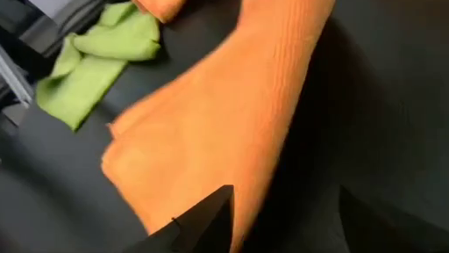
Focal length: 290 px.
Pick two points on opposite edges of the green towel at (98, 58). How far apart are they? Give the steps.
True size ≈ 20.5 cm
Edges: (43, 109), (146, 14)
Apparent size = √((146 − 43)² + (109 − 14)²) = 140 px
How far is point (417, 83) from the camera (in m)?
0.146
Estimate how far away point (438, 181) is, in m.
0.118
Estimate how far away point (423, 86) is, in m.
0.144
